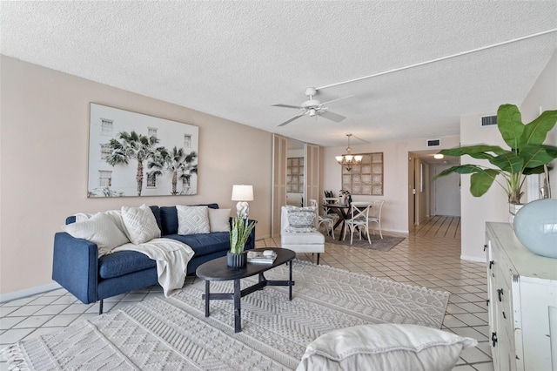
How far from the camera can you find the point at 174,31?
83.4 inches

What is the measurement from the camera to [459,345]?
0.60m

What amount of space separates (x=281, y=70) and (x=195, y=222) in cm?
235

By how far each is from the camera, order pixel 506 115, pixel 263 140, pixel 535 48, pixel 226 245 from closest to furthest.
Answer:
pixel 506 115 → pixel 535 48 → pixel 226 245 → pixel 263 140

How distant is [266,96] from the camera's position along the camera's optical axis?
3.59 meters

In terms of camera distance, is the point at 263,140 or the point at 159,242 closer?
the point at 159,242

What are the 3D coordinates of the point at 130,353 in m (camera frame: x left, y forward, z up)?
(1.06, 1.81, -1.20)

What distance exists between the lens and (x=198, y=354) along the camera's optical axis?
181cm

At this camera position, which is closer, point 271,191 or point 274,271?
point 274,271

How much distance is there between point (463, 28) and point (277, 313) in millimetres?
2907

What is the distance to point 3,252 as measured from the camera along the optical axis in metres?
2.58

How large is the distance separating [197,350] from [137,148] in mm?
2815

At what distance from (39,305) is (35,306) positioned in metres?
0.04

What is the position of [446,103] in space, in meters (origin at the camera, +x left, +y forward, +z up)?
(-2.53, 3.81, 1.24)

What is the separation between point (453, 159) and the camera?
8.73m

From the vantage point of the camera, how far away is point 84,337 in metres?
1.98

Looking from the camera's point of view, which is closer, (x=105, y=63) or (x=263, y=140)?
(x=105, y=63)

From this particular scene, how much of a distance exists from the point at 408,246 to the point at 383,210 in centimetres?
196

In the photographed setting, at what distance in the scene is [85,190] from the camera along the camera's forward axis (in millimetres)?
3139

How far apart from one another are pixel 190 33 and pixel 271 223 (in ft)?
14.4

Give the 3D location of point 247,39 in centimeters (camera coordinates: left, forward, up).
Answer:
(27, 220, 127)

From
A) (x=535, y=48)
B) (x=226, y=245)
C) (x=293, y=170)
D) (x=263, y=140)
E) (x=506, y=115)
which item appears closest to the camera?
(x=506, y=115)

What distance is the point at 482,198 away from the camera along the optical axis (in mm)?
4195
